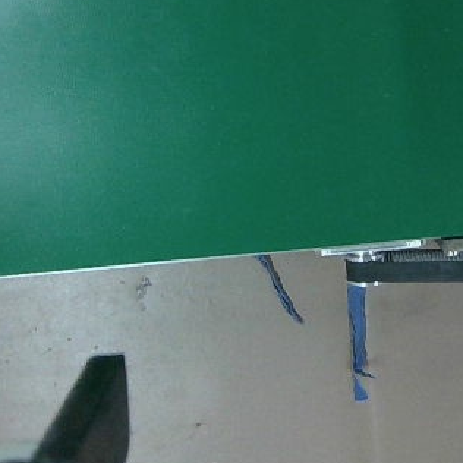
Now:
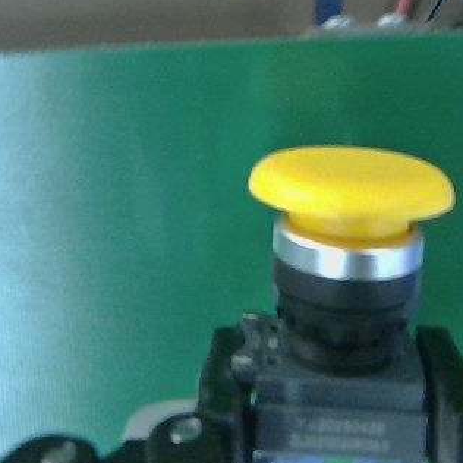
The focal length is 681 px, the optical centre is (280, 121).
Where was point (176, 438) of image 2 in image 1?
on the gripper
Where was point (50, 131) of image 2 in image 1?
out of view
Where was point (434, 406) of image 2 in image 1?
on the gripper
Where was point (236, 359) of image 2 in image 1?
on the gripper
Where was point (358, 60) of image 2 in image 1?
out of view
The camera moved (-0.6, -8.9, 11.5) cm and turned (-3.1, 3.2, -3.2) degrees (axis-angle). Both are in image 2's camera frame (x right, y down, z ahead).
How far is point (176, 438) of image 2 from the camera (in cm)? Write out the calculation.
Same point in image 1: it moves with the camera, so can't triangulate
Estimated depth ≈ 10.9 cm
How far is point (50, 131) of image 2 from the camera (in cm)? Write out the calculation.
Same point in image 1: out of view, so can't triangulate
Estimated depth ≈ 18.0 cm
